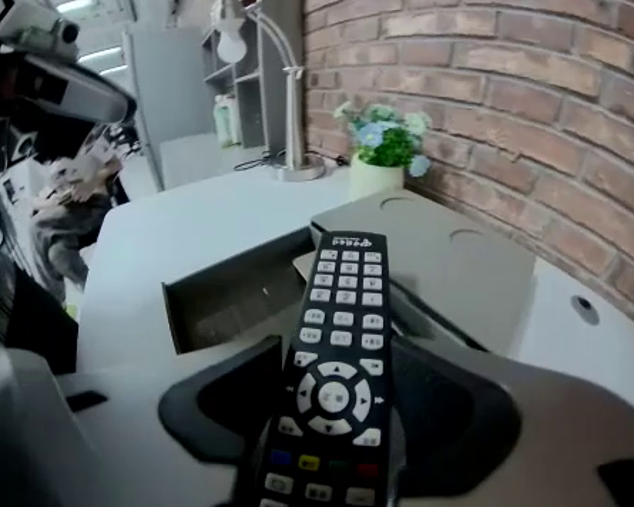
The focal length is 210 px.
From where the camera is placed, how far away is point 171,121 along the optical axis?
128.0 cm

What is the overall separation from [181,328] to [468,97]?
0.51 meters

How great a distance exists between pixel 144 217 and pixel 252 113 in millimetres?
620

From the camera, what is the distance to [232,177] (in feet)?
1.69

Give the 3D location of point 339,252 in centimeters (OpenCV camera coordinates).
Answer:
(1.4, 0.0, 12.8)

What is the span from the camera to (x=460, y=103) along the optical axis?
0.28 metres

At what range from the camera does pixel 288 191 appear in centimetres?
44.2

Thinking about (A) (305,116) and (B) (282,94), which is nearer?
(B) (282,94)

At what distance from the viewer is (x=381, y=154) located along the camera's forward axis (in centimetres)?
32.8

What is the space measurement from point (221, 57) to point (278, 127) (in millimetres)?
325

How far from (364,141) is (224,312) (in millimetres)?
284

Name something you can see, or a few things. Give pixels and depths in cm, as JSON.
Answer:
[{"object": "grey container", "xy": [224, 299], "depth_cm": 22.5}]

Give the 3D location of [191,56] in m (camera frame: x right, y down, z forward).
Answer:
(-0.938, -1.385, 1.087)

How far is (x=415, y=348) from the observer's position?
79 millimetres

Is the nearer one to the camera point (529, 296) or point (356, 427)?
point (356, 427)

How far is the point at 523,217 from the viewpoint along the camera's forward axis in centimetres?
27.2

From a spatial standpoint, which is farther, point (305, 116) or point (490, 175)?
point (305, 116)

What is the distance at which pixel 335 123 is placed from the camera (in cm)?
54.4
